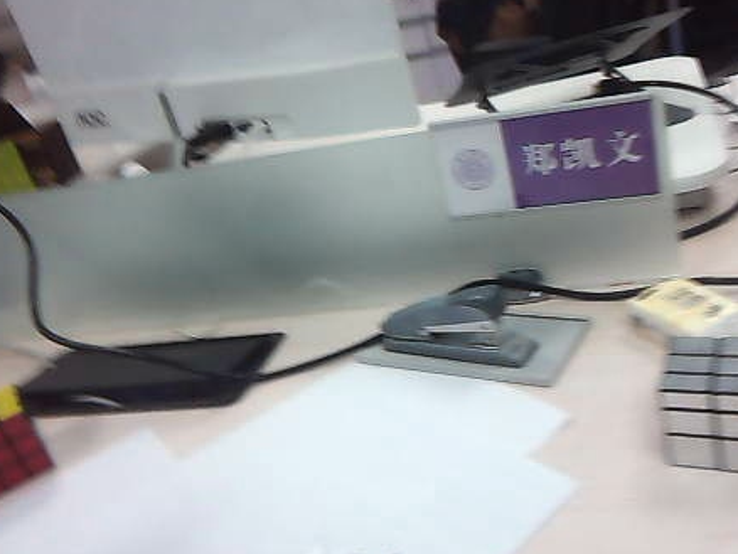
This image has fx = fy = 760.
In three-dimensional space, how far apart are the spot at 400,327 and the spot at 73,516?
Looks like 27.9 centimeters.

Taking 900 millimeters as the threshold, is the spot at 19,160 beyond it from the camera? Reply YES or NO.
YES

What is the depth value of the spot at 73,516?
That's 58.5 centimeters.

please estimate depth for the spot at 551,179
About 62.5 centimeters from the camera.

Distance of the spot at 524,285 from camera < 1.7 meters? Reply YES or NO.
YES

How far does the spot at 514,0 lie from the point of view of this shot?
The spot at 514,0 sits about 283.9 centimeters away.

